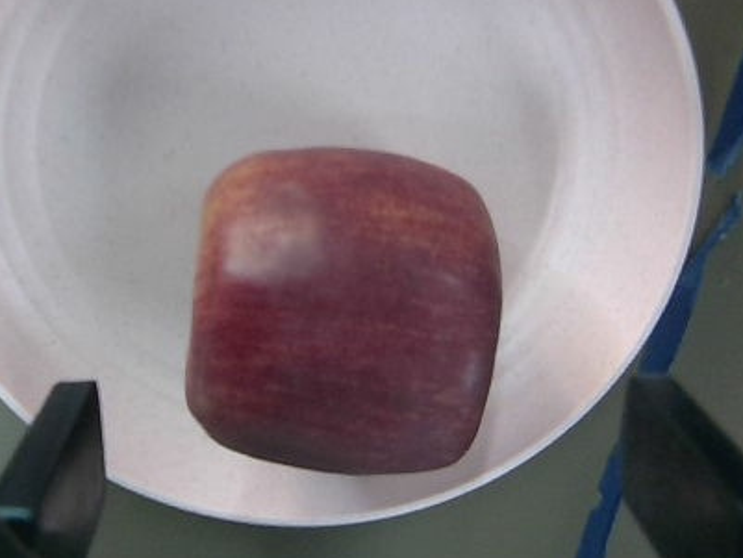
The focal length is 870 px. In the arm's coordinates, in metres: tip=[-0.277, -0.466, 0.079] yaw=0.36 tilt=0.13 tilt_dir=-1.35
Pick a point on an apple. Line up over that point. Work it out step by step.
Apple: at (345, 314)
Where the gripper would land: (357, 375)
Offset right in the image: about -0.003 m
Offset up in the image: about 0.012 m
Image right, in the arm's axes = (cos(yaw), sin(yaw)) = (cos(0.36), sin(0.36)) = (0.936, 0.352)
Image up, in the arm's axes = (-sin(yaw), cos(yaw)) = (-0.352, 0.936)
Move = offset right * image right + offset up * image up = -0.003 * (0.936, 0.352) + 0.012 * (-0.352, 0.936) = (-0.007, 0.010) m
Target = tip + move = (-0.277, -0.466) + (-0.007, 0.010) = (-0.284, -0.456) m
Length of the move = sqrt((-0.007)^2 + 0.010^2) = 0.012 m
Lined up before moving (within 0.02 m)? 0.012 < 0.02, so yes
